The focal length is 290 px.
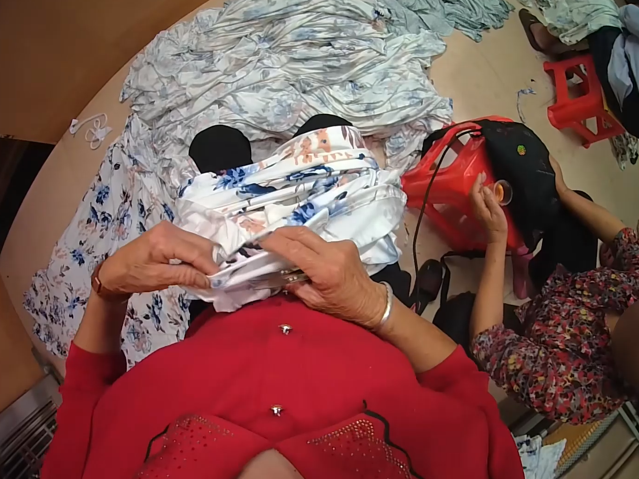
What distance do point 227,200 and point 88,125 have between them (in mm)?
916

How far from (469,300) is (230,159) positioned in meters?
0.552

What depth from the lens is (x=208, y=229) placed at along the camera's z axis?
1.148ft

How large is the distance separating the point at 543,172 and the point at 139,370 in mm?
705

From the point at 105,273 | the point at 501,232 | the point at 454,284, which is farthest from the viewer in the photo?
the point at 454,284

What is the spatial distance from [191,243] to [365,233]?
8.33 inches

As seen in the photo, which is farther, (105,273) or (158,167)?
(158,167)

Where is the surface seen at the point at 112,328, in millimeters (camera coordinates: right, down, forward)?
(-220, 92, 232)

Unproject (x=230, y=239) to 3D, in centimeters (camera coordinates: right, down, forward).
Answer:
(-10.6, -0.1, 32.7)

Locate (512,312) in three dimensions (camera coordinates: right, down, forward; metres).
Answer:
(0.477, 0.175, 0.566)

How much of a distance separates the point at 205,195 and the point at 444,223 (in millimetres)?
631

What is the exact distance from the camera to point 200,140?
1.371ft

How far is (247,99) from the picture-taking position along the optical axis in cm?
63.0

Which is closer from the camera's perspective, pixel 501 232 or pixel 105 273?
pixel 105 273

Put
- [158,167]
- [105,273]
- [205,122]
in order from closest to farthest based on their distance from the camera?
[105,273], [205,122], [158,167]

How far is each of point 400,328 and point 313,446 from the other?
18.6cm

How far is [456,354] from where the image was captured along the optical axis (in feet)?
1.009

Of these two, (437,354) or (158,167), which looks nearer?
(437,354)

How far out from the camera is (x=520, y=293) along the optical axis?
848mm

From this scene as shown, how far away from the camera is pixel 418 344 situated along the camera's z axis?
0.969ft

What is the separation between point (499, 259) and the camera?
469 mm

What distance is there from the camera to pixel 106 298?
0.691 ft

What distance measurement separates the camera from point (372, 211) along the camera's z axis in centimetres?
36.5
